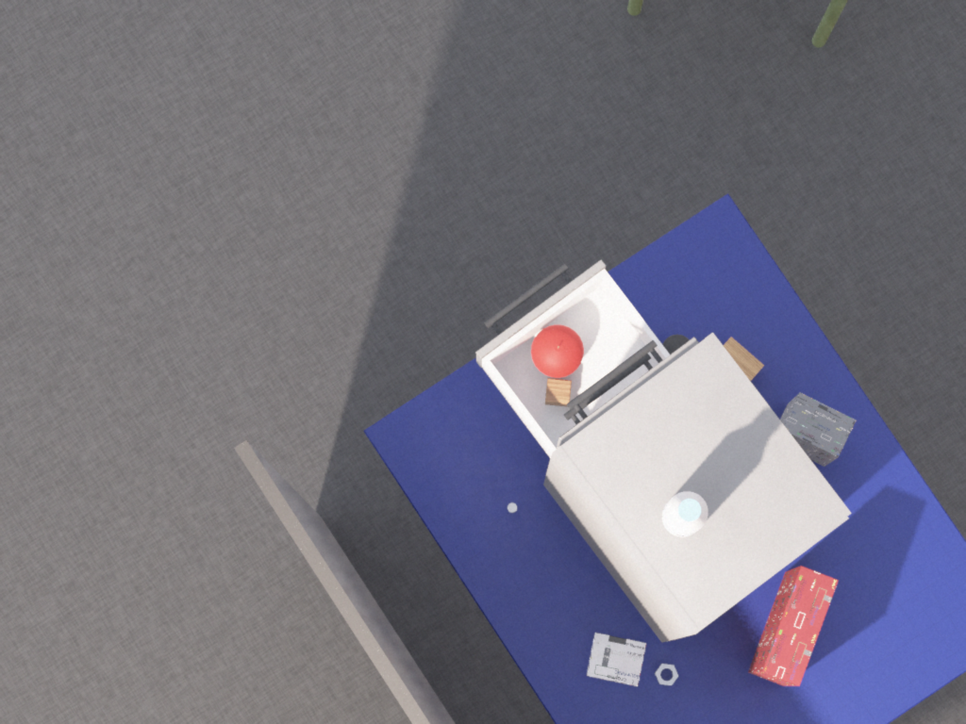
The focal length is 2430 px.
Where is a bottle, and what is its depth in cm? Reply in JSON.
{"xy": [685, 514], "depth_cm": 321.8}
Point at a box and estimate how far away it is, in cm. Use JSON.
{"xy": [792, 626], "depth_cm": 365.8}
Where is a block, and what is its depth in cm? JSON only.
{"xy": [557, 392], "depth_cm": 372.2}
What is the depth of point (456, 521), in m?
3.883
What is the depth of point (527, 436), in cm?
390.1
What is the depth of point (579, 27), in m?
4.943
